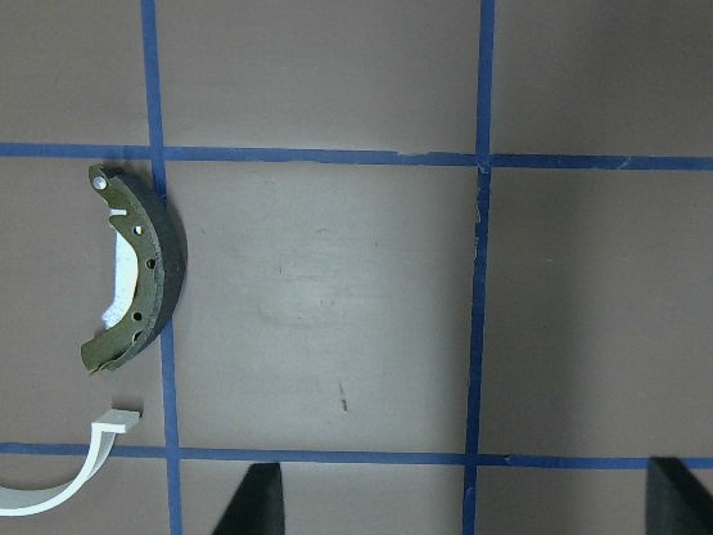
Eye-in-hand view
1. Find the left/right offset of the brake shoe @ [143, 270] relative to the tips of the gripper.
Around 21.3 centimetres left.
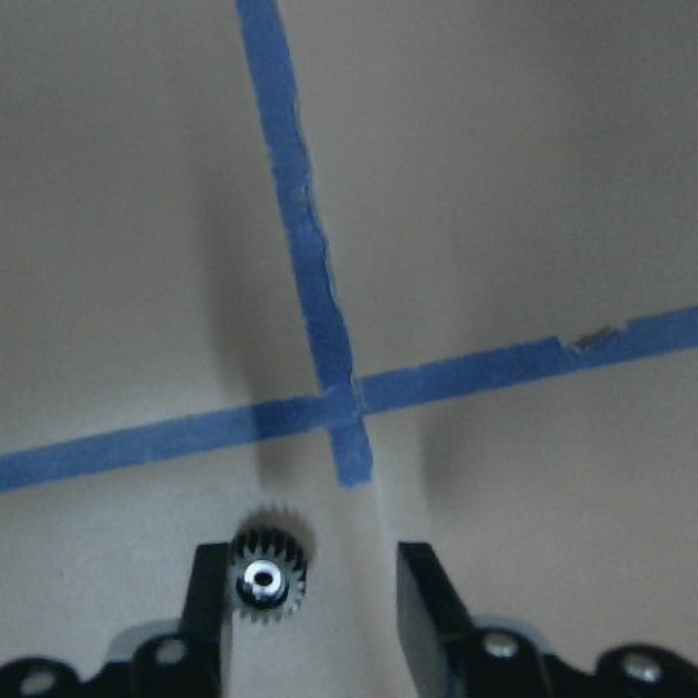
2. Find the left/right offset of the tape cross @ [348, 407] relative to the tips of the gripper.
Around 1.0 centimetres right.
